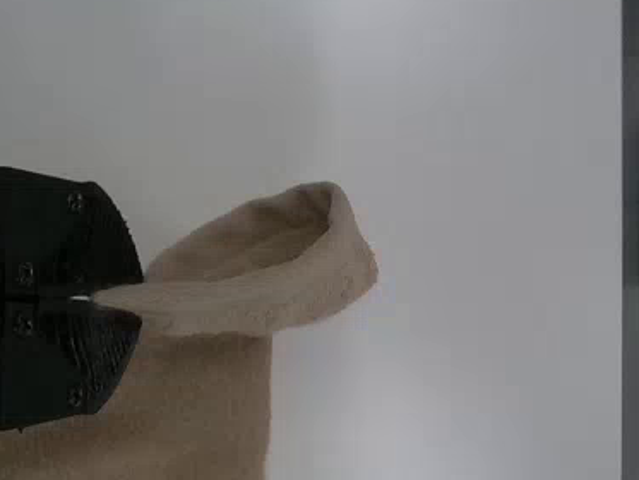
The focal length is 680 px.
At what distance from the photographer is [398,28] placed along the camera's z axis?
1.236ft

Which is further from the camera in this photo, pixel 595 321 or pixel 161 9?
pixel 595 321

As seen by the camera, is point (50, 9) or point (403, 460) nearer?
point (50, 9)

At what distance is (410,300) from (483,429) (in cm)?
11.4

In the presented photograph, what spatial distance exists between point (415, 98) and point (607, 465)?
33.9cm

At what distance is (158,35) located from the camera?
1.014 ft

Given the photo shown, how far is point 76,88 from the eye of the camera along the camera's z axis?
0.292 meters

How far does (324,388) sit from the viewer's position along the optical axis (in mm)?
367

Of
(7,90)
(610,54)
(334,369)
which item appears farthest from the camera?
(610,54)

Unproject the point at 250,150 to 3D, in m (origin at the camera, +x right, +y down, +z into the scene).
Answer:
(-0.033, -0.043, 0.335)

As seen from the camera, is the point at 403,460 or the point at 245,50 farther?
the point at 403,460

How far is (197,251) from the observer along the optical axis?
297 millimetres

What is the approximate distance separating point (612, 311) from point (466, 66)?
23.0 cm

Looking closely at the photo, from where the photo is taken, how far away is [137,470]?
30.3 cm

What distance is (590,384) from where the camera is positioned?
49.2 cm

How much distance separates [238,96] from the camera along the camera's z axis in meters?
0.331

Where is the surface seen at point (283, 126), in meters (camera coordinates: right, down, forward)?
(-0.017, -0.056, 0.344)

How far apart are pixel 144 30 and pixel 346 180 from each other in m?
0.124

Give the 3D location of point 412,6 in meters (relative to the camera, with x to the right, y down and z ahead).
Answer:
(0.052, -0.129, 0.381)

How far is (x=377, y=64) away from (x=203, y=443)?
0.713ft

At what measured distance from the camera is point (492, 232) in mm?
427

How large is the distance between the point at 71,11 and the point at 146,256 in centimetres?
10.6

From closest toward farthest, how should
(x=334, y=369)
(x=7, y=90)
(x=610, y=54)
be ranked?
(x=7, y=90), (x=334, y=369), (x=610, y=54)
